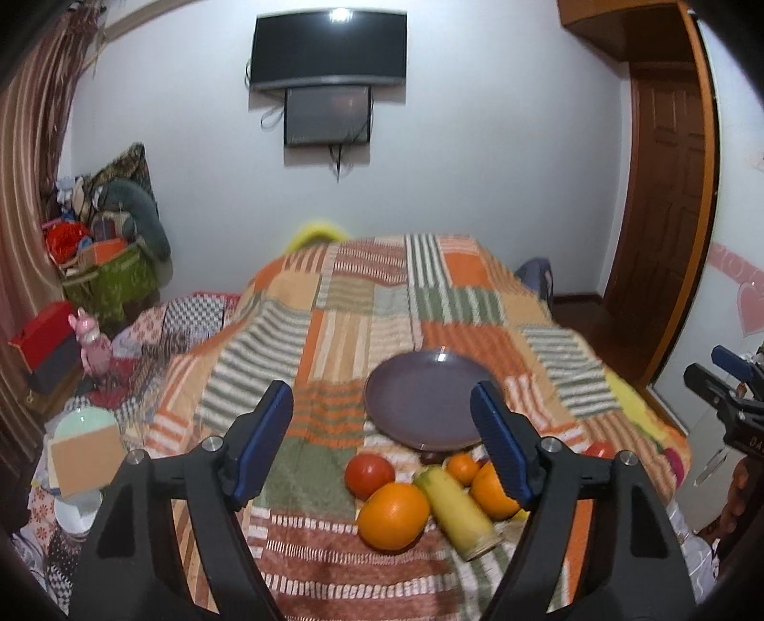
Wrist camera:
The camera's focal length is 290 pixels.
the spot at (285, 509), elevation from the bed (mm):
0
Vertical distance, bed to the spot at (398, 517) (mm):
48
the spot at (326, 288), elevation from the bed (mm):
15
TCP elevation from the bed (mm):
192
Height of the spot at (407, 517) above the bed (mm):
47
